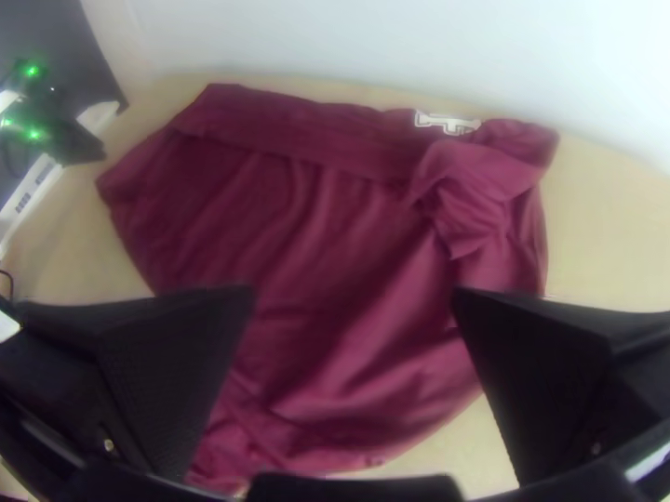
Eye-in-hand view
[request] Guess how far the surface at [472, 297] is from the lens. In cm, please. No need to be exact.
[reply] 9 centimeters
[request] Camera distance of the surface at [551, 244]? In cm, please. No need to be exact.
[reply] 26 centimeters
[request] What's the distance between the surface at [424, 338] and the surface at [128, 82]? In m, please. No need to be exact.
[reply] 1.60 meters
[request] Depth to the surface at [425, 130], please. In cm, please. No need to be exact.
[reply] 36 centimeters
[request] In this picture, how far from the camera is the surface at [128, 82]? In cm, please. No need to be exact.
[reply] 111 centimeters
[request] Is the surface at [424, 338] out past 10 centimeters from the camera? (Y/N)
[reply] Y
